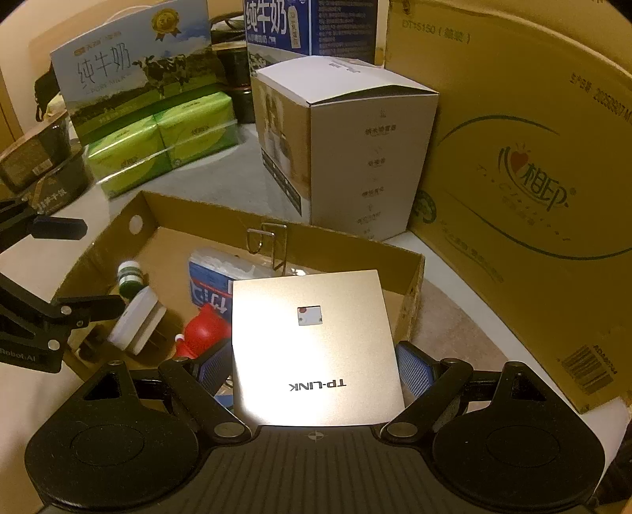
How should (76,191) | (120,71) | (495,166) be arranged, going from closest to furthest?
(495,166), (120,71), (76,191)

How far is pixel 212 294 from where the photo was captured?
248mm

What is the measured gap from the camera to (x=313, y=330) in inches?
5.31

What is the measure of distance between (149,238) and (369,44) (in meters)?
0.366

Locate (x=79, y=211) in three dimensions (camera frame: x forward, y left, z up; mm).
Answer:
(392, 421, 110)

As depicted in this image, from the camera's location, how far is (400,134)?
0.227 m

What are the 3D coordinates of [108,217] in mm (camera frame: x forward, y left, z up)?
(376, 327, 89)

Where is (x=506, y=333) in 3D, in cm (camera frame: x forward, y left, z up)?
(26.0, -20.1, -6.3)

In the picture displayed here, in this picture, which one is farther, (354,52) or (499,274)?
(354,52)

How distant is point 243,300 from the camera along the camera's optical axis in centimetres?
14.3

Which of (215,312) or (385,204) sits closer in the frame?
(215,312)

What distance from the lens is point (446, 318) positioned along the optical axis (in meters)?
0.274

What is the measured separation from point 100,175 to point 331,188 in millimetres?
384

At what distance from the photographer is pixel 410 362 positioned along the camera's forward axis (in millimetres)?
114

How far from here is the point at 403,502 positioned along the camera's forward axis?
0.036 metres

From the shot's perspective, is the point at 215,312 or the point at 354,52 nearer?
the point at 215,312

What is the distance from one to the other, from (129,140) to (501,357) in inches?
22.28

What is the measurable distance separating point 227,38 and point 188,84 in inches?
31.11

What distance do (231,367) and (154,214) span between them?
296mm

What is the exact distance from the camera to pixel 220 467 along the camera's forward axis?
0.044m

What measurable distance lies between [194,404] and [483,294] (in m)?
0.299

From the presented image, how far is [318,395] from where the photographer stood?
119 mm

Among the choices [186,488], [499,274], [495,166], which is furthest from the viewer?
[499,274]
